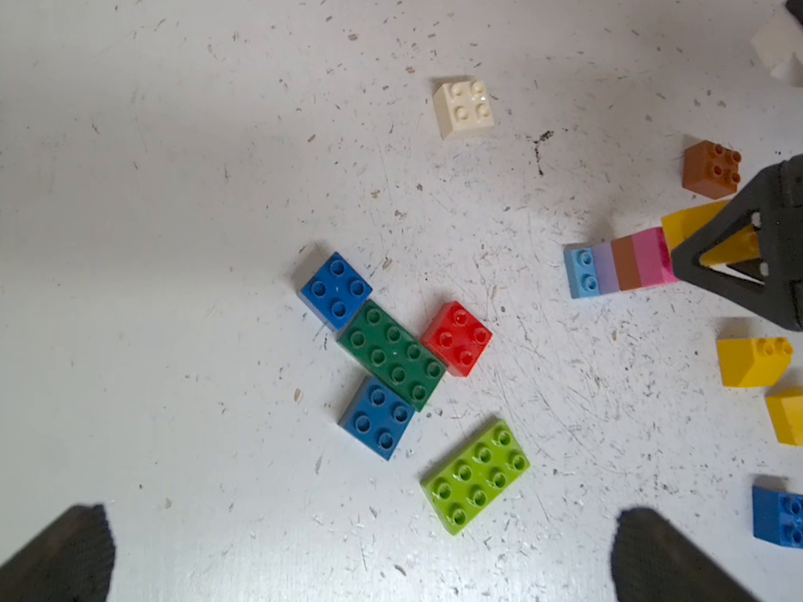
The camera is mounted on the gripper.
Question: How far is it, along the gripper's heading, from the fingertips to the red square at [455, 339] (inches)? Answer in JSON.
Answer: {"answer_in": 7.7}

Question: How far forward, along the gripper's axis, is the dark green long brick at [388, 351] from the tips of the jaws (inches)? Answer in JSON.
Answer: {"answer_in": 7.4}

Question: Do you need to move left to be aligned with the dark green long brick at [388, 351]? Answer in JSON.
Answer: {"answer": false}

Question: The blue square at [336, 290] within 18 inches of the fingers' ends? Answer in JSON.
Answer: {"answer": true}

Question: Which side of the fingers is the red square at [455, 339] on, and how far over (inches)? Answer in JSON. Use signs: + is right.
Answer: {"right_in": 2.2}

